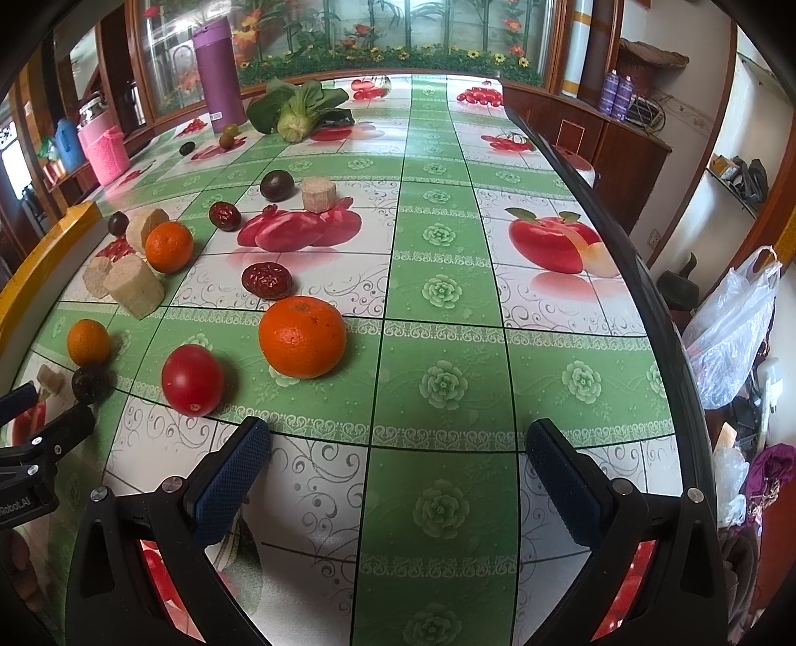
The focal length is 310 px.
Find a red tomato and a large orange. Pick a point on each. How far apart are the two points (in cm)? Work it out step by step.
Red tomato: pixel (193, 380), depth ~ 9.8 cm
Large orange: pixel (302, 336), depth ~ 10.8 cm
Gap in the image plane ~ 4.7 cm
Depth gap = 10.8 - 9.8 = 1.0 cm
Total distance = sqrt(gap in the image plane**2 + depth gap**2) = sqrt(4.7**2 + 1.0**2) = 4.8 cm
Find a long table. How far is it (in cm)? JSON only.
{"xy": [443, 239], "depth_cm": 18.0}
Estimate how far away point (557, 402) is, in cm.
11.8
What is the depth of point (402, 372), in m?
0.128
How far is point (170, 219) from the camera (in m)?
0.208
